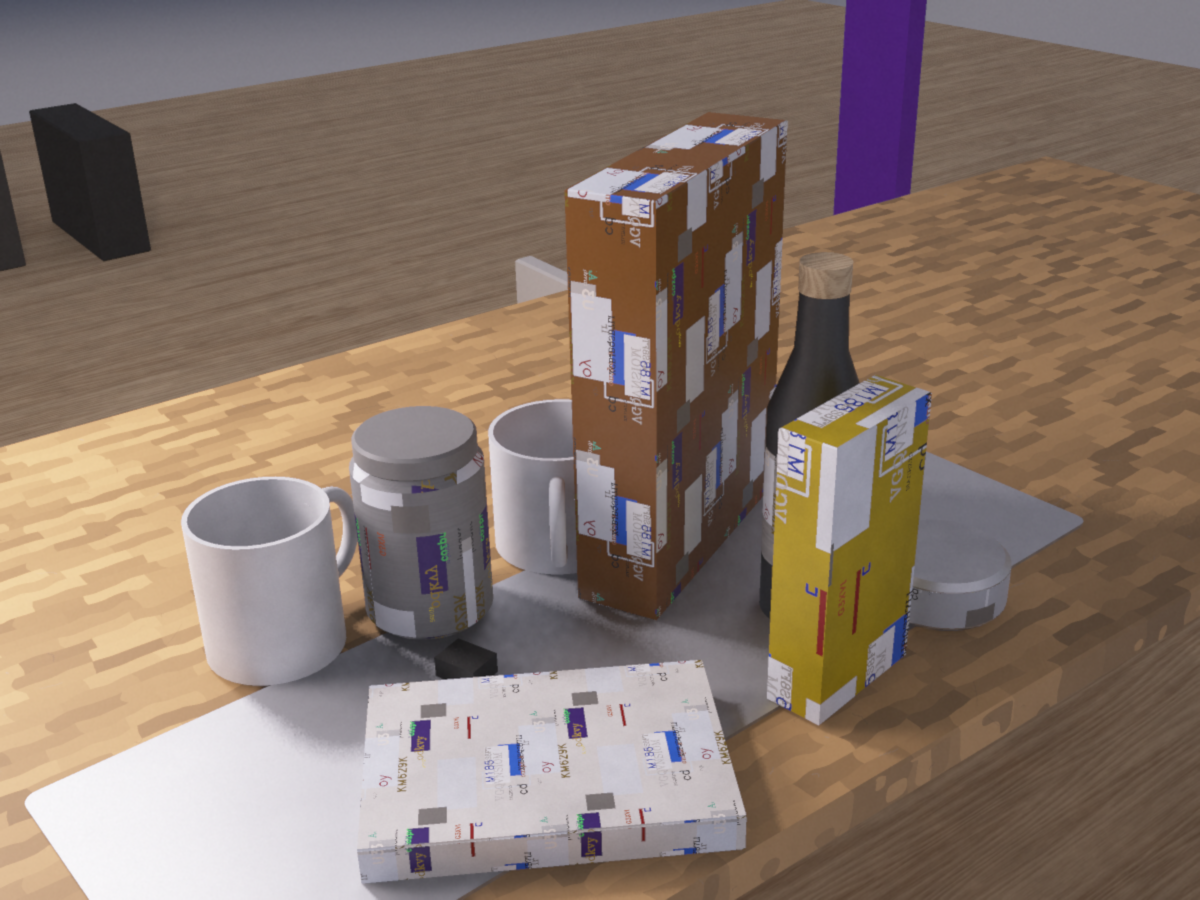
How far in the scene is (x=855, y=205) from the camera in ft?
9.666

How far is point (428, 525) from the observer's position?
806mm

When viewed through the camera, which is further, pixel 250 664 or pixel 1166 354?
pixel 1166 354

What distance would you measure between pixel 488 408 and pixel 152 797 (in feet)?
1.632

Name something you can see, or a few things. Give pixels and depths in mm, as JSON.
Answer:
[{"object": "box", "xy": [845, 544], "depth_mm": 725}, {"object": "jar", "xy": [421, 521], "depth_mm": 804}]

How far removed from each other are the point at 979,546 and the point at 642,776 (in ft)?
0.966

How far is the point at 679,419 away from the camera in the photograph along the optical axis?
0.828m

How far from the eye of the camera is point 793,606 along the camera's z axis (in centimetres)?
74.8

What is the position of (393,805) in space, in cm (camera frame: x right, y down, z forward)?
(-10.4, 17.8, 68.6)

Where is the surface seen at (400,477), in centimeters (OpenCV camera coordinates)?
(-11.6, 1.6, 79.4)

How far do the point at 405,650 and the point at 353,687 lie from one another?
0.147ft

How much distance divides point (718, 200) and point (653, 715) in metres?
0.304

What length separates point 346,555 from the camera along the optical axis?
88.0 centimetres

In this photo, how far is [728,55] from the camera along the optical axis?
551.3 centimetres

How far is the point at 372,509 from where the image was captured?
809 millimetres

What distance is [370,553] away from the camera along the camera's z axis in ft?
2.716

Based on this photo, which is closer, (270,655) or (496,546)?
(270,655)

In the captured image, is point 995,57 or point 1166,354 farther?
point 995,57
